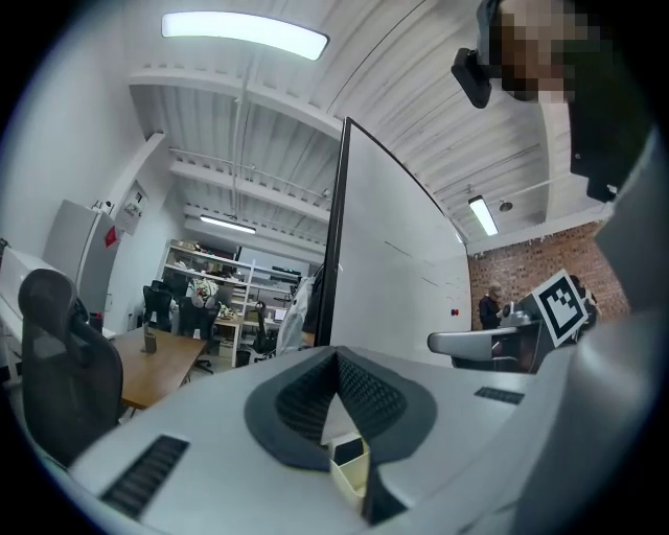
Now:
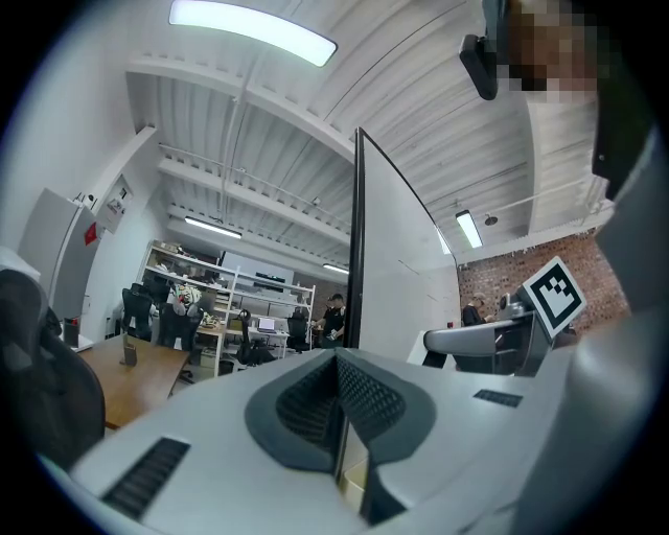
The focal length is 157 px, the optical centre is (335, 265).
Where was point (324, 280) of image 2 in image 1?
hidden
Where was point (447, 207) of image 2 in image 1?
[461, 193]
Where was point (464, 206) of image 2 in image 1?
[477, 191]
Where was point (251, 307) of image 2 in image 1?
[267, 299]
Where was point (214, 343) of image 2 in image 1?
[232, 334]
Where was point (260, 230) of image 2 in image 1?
[274, 224]
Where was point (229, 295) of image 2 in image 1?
[246, 288]
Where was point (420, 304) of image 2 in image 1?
[413, 286]
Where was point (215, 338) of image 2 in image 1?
[233, 329]
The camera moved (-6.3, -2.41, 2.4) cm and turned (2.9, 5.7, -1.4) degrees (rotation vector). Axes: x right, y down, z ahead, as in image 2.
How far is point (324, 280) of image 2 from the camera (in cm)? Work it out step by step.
Same point in image 1: hidden, so can't triangulate
Depth ~ 553.4 cm
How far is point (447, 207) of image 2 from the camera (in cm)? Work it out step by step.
Same point in image 1: (461, 193)
Lens distortion: too large to triangulate
Depth ~ 235.8 cm
